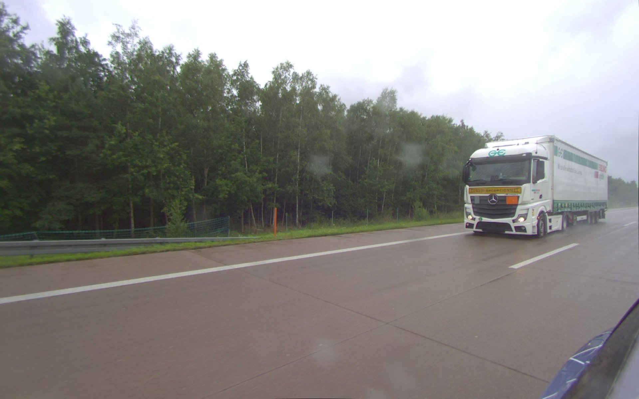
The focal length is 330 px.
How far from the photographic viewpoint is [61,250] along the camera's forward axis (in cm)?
781

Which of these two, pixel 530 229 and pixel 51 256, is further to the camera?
pixel 530 229

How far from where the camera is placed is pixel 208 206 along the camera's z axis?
26.1 metres

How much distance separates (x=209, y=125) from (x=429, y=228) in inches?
743

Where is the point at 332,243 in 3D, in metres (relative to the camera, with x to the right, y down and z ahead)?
(0.56, 1.45, 10.45)

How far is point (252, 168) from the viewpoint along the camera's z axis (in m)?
28.2

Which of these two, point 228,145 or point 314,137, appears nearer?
point 228,145

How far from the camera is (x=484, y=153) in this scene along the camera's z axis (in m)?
13.4

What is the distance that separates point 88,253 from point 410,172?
121 ft

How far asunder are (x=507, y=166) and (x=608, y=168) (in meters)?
13.3

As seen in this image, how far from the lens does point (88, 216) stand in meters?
23.2

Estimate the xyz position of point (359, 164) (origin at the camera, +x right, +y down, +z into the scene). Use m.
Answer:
(6.51, -4.45, 48.30)

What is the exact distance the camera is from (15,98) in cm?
2034

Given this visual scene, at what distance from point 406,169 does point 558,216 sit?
27.7m

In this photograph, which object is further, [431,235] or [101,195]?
[101,195]

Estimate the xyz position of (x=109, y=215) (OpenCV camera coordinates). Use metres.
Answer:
(-14.40, 1.35, 23.12)

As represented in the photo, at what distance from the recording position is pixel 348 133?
43196 mm

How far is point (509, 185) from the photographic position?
12361mm

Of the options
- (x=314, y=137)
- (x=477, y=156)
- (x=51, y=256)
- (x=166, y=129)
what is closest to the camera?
(x=51, y=256)

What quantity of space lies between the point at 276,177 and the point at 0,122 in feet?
62.8

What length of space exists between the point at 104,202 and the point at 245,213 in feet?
42.9

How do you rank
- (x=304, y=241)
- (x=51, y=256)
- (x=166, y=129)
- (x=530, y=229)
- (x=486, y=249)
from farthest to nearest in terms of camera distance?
1. (x=166, y=129)
2. (x=530, y=229)
3. (x=304, y=241)
4. (x=486, y=249)
5. (x=51, y=256)

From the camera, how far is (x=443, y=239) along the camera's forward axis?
11584 mm
